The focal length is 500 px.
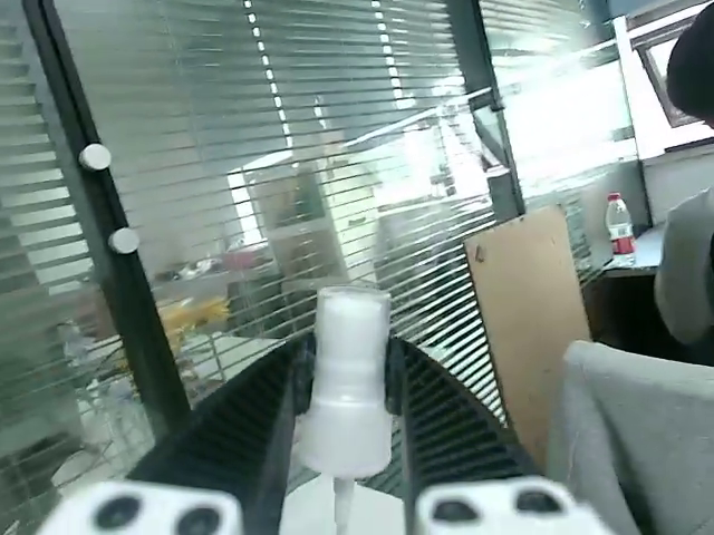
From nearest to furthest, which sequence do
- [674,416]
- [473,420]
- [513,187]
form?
[473,420], [674,416], [513,187]

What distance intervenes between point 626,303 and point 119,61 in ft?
4.864

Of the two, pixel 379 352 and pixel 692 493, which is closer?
pixel 379 352

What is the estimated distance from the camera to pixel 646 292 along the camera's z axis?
1555 mm

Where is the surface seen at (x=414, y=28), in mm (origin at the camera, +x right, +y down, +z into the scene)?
(95, -478, 1006)

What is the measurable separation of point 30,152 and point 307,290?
0.404 metres

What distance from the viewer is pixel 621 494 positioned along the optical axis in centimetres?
51.0

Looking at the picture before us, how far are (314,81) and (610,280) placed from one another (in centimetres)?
109.1

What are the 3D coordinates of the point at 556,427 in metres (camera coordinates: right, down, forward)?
(0.207, 0.175, 0.553)

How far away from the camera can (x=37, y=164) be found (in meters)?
0.562

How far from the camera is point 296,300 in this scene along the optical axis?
791 mm

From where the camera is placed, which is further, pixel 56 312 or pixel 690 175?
pixel 690 175

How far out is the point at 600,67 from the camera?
1571 mm

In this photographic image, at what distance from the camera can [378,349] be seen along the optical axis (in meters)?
0.130

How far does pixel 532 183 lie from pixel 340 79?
616mm

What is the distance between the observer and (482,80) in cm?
114.2

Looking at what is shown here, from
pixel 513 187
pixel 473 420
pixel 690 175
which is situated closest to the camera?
pixel 473 420

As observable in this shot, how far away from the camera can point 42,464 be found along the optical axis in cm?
57.8

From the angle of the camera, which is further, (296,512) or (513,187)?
(513,187)

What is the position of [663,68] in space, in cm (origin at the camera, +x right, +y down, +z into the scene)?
(104.5, -70.4, 177.7)

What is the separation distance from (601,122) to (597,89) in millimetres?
99

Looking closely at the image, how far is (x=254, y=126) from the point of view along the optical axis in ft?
2.458

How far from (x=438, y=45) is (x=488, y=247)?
1.439 ft
